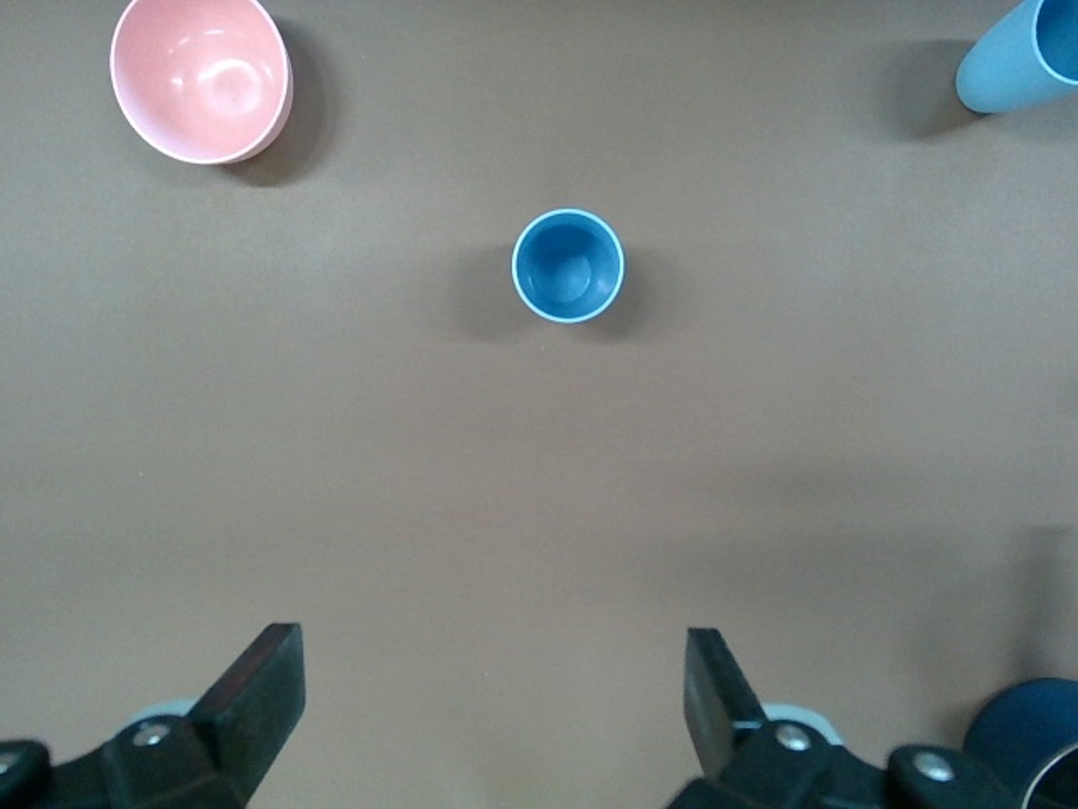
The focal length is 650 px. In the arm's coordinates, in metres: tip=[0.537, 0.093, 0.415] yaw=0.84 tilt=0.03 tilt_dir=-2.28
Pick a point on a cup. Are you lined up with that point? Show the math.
Cup: pixel (566, 253)
Where the gripper would land: (540, 419)
Offset right in the image ≈ 0.024 m
Offset up in the image ≈ 0.142 m
Image right, in the arm's axes = (cos(yaw), sin(yaw)) = (cos(0.84), sin(0.84)) = (0.667, 0.745)
Image up, in the arm's axes = (-sin(yaw), cos(yaw)) = (-0.745, 0.667)
Move = offset right · image right + offset up · image up = 0.024 · (0.667, 0.745) + 0.142 · (-0.745, 0.667) = (-0.090, 0.113) m
Target = tip + move = (0.537, 0.093) + (-0.090, 0.113) = (0.447, 0.206) m
Distance to move = √((-0.090)² + 0.113²) = 0.144 m
Lined up (within 0.02 m)? 0.144 ≥ 0.02, so no
